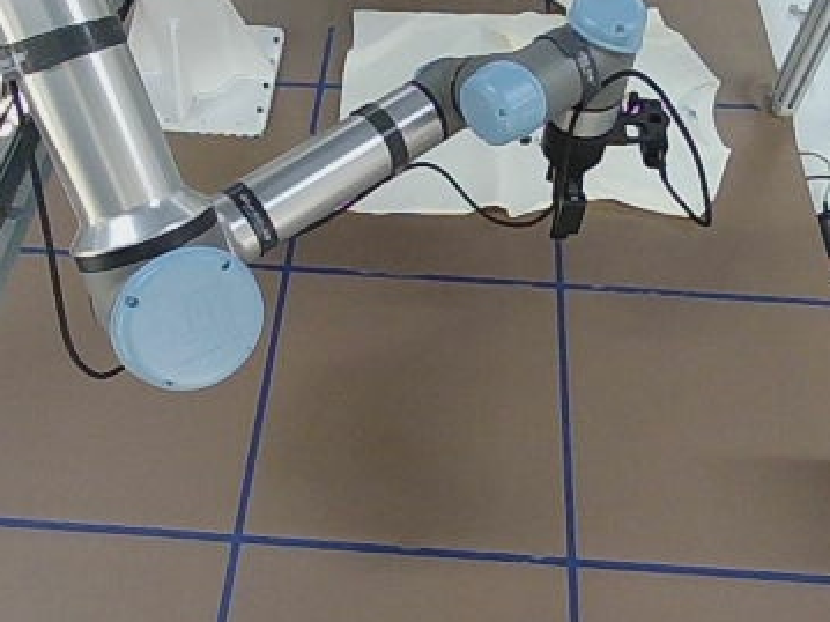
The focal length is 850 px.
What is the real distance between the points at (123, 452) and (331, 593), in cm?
32.5
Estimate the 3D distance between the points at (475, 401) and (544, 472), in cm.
13.1
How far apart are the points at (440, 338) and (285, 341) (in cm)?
21.5
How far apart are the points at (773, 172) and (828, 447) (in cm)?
48.0
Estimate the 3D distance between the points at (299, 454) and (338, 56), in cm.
76.7
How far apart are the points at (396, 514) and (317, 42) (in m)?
0.903
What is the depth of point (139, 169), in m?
0.634
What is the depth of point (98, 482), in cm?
106.0
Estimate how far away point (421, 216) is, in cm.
130.9
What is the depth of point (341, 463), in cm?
107.5
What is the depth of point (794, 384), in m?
1.145
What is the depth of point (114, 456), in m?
1.083
